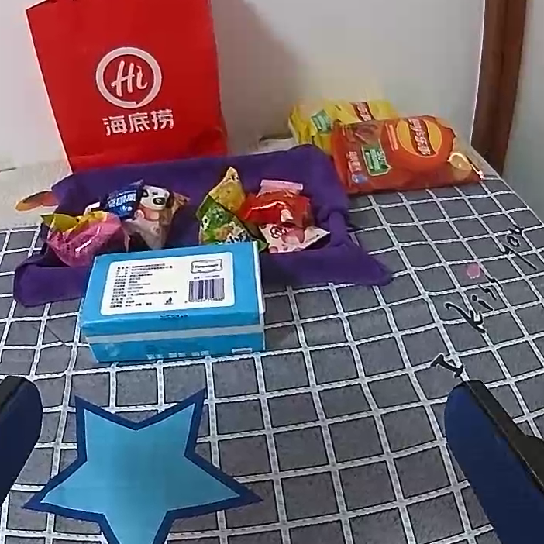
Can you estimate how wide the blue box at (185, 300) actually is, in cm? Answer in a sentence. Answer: Side to side, the width of the blue box at (185, 300) is about 9.8 cm.
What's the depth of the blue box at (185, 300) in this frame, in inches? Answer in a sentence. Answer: The blue box at (185, 300) lies at roughly 15.4 in from the camera.
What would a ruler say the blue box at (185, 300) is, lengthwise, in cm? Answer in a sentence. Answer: Based on the photo, the length of the blue box at (185, 300) is estimated at 15.7 cm.
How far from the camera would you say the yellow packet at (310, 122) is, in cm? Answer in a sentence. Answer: In camera coordinates, the yellow packet at (310, 122) has a depth of 65.6 cm.
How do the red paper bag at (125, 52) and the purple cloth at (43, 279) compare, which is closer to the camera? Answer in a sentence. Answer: Of the red paper bag at (125, 52) and the purple cloth at (43, 279), the shallower in depth is the purple cloth.
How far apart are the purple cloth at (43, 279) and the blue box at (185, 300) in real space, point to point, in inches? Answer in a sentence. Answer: The Euclidean distance from the purple cloth at (43, 279) to the blue box at (185, 300) measures 7.1 in.
